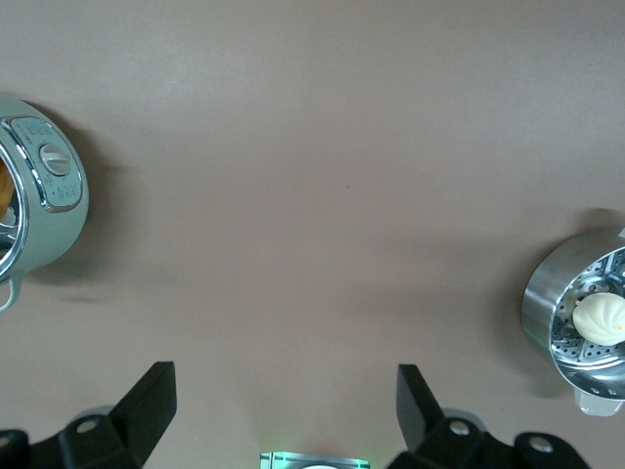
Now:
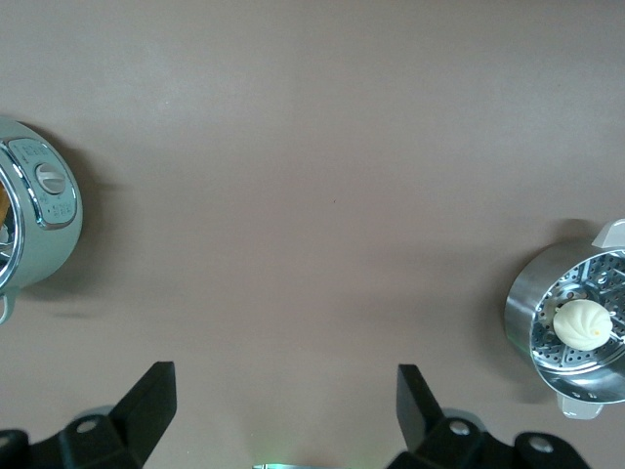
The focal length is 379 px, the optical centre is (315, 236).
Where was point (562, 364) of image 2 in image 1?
[580, 359]
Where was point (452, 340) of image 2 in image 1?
[467, 332]
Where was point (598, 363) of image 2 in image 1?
[619, 359]
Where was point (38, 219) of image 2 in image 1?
[43, 201]
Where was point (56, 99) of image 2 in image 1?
[60, 76]
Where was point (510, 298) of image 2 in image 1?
[528, 290]
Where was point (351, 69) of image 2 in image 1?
[368, 47]
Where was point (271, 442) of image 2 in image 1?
[279, 430]
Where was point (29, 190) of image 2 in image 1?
[33, 171]
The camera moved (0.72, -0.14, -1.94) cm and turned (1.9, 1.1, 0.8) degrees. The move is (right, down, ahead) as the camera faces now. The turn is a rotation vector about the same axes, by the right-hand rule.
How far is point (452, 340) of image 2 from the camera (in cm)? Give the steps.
In image 1: (467, 332)
Lens distortion: small
Without the rotation = (467, 332) rotated by (-1.9, -1.1, -0.8) degrees = (461, 343)
Shift in x = 461 - 452 = 9 px, too small to triangulate
Depth: about 60.8 cm
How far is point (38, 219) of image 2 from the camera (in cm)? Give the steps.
In image 1: (43, 201)
Lens distortion: small
Without the rotation = (43, 201) rotated by (-1.9, -1.1, -0.8) degrees = (32, 217)
Shift in x = 32 - 38 = -6 px, too small to triangulate
Depth: about 46.4 cm
